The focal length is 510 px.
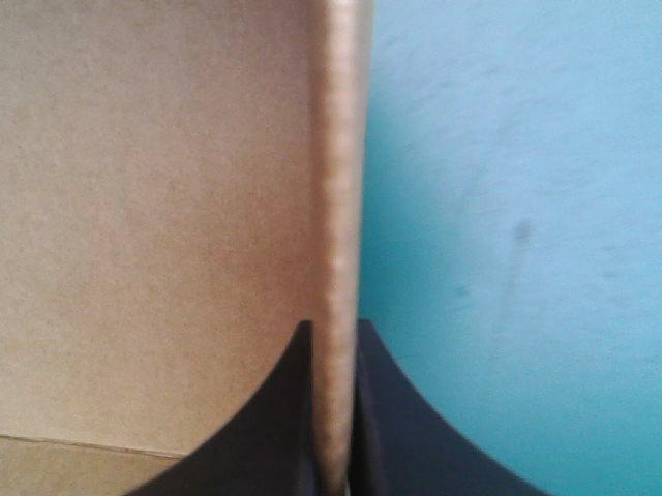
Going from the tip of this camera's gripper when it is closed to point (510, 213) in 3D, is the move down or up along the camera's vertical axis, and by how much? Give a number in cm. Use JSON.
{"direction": "up", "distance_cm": 3.7}

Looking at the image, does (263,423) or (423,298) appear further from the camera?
(423,298)

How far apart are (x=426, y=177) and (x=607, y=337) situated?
11.2cm

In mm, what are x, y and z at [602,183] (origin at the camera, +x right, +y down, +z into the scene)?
(122, -18, 230)

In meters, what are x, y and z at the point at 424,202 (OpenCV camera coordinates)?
(0.045, -0.010, 0.242)

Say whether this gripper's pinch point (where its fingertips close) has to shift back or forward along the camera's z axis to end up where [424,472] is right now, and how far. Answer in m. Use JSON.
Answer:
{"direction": "back", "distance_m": 0.058}

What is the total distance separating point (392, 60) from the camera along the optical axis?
0.769 feet

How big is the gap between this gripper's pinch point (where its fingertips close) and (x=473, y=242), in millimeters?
138

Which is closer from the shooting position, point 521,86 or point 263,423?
point 263,423

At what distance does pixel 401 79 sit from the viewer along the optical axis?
9.26 inches

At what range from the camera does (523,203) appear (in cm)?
23.6

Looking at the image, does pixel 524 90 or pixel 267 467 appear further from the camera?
pixel 524 90

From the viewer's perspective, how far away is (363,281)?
0.819 ft

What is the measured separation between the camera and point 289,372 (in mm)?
93

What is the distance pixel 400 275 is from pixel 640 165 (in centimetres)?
11.6

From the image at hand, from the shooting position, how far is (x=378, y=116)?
239 mm

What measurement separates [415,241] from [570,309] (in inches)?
3.06

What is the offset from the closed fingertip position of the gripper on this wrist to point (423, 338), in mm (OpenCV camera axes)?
(45, 24, 128)

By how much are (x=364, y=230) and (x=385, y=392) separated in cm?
16.1

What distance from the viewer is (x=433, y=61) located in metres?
0.232

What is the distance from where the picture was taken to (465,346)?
0.248m

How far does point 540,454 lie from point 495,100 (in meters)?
0.170

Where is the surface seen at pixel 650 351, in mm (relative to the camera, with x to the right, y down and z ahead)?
(147, 59, 237)

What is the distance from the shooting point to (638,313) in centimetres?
23.6
